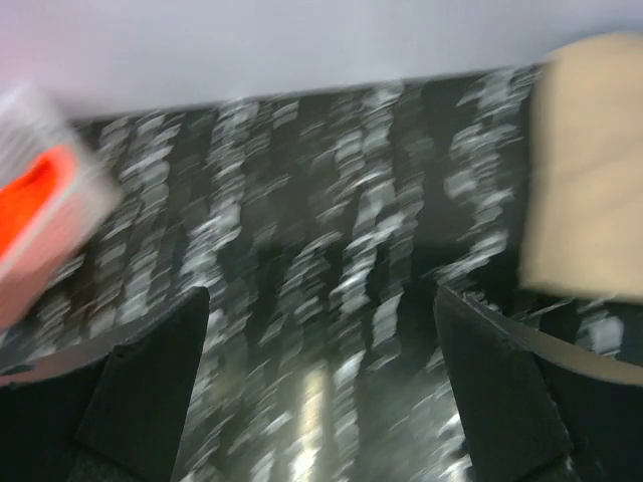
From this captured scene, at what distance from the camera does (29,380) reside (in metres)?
0.065

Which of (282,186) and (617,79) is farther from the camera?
(282,186)

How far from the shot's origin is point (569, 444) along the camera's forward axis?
6.9 centimetres

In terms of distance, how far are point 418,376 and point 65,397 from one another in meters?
0.363

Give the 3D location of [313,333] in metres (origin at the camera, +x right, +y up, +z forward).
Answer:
(-0.013, -0.098, 0.435)

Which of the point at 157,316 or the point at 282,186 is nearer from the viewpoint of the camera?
the point at 157,316

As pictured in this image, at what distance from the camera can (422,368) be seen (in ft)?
1.276

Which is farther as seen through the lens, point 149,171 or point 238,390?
point 149,171

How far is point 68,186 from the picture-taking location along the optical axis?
529mm

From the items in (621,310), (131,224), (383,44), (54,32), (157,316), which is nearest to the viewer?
(157,316)

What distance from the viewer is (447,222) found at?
416 millimetres

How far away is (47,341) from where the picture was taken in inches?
22.38

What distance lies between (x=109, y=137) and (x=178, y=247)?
0.845 feet

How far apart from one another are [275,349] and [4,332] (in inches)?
18.52

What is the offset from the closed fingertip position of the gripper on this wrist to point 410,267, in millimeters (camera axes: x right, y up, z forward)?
(92, -4, 268)

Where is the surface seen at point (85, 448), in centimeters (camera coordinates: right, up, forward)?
(-4.5, -3.8, 7.4)

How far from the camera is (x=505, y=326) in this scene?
0.103 meters

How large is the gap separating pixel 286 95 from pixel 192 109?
0.156m

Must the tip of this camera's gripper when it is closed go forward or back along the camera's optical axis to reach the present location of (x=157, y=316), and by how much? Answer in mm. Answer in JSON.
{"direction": "back", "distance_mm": 38}

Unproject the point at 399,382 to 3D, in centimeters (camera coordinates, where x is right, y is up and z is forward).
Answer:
(7.4, -13.7, 39.3)

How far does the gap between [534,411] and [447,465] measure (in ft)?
1.099

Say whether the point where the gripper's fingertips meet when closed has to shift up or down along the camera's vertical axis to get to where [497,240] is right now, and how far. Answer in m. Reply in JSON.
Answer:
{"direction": "up", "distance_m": 0.024}

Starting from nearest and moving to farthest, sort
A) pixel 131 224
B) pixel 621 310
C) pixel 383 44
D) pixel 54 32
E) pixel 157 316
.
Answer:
pixel 157 316 → pixel 621 310 → pixel 383 44 → pixel 54 32 → pixel 131 224

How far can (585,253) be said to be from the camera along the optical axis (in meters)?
0.329

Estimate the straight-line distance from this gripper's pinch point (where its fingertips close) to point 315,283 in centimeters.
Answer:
30.1

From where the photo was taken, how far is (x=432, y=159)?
1.438 feet

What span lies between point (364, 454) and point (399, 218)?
0.245m
